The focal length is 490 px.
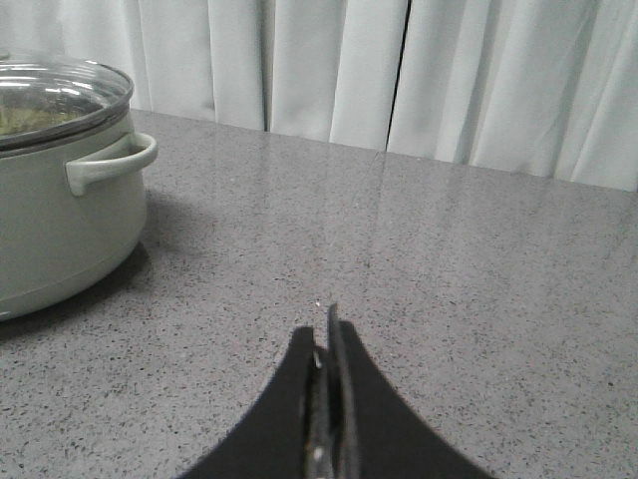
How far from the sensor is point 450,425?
31.6cm

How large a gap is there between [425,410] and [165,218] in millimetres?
329

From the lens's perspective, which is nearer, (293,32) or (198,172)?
(198,172)

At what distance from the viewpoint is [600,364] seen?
377mm

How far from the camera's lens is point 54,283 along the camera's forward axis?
354 mm

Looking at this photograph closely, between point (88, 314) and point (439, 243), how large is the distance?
0.339 meters

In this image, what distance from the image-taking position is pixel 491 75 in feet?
2.238

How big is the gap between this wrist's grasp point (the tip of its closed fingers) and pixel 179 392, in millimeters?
236

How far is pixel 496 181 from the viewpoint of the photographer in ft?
2.255

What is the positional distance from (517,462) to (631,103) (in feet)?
1.772

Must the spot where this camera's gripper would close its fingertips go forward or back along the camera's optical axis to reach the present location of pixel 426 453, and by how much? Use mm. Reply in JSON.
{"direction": "back", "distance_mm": 51}

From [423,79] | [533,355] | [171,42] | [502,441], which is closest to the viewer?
[502,441]

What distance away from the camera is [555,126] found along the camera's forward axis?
67.9cm

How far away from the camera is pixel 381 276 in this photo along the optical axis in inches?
17.96

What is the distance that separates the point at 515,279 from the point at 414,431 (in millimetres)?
435

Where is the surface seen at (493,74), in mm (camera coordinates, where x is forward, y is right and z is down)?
(679, 245, -211)

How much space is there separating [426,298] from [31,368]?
30.5cm

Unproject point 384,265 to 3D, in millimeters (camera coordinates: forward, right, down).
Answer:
(472, 66, 36)

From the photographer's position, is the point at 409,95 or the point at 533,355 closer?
the point at 533,355

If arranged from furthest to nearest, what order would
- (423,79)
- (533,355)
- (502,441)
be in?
(423,79) → (533,355) → (502,441)

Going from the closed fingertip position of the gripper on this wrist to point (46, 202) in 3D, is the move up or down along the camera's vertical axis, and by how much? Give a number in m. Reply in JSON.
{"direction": "up", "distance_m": 0.049}

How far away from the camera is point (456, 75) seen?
685 millimetres

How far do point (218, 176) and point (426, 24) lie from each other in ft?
1.121

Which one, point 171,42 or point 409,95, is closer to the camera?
point 409,95

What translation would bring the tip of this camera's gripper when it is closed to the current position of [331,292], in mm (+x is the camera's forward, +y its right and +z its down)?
(312, 11, 25)

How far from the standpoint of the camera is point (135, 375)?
1.085 feet

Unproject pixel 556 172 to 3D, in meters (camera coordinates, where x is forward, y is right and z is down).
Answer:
(0.714, 0.348, -0.081)
